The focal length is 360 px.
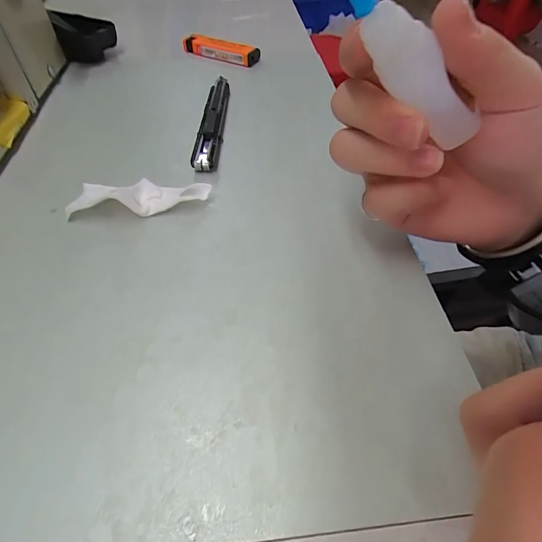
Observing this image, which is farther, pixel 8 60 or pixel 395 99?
pixel 8 60

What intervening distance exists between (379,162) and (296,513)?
0.449 ft

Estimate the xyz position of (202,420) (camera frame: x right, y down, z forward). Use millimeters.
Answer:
(-27, 59, 143)

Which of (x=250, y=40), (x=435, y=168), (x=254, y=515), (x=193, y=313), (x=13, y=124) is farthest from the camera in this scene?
(x=250, y=40)

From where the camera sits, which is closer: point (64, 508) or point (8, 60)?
point (64, 508)

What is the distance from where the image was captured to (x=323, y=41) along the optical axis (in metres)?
1.130

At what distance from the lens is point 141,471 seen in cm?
13.3

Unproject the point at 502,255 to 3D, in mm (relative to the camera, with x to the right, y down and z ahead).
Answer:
(124, -8, 192)

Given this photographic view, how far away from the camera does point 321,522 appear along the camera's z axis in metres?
0.122

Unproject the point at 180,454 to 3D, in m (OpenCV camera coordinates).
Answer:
(-0.034, 0.069, 0.136)

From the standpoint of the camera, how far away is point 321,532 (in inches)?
4.74

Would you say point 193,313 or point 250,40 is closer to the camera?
point 193,313

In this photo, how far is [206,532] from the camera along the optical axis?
121mm

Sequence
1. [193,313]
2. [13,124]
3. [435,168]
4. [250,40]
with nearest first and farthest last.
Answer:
[435,168], [193,313], [13,124], [250,40]

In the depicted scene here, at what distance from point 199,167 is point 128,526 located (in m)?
0.196

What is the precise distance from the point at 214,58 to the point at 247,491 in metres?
0.375

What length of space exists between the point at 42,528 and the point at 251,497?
2.78 inches

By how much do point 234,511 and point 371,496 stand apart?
4.9cm

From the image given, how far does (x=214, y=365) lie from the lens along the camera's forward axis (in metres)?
0.157

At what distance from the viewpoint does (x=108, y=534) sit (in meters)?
0.120

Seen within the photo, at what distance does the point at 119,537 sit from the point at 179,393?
50 mm

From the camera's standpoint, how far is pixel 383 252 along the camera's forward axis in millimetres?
199

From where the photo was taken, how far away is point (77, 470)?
133 millimetres
